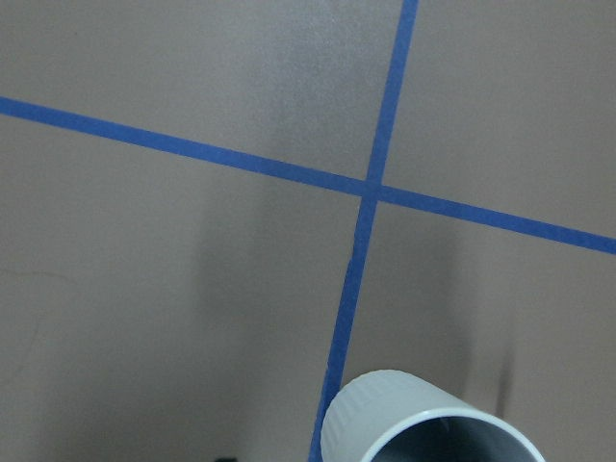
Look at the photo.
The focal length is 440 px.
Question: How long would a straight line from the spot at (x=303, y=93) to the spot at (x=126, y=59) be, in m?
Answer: In the real scene, the spot at (x=303, y=93) and the spot at (x=126, y=59) are separated by 0.109 metres, point to point.

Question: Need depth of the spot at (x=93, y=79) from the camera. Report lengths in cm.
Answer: From the lens, the spot at (x=93, y=79) is about 26.6 centimetres away.

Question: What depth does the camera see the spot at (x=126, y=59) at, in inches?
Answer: The depth of the spot at (x=126, y=59) is 10.6 inches.

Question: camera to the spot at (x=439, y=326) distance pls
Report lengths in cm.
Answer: The spot at (x=439, y=326) has a depth from the camera of 26.7 centimetres.

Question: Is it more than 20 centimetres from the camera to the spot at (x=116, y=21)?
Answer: Yes

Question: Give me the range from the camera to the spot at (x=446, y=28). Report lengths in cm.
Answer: From the viewpoint of this photo, the spot at (x=446, y=28) is 29.0 centimetres away.

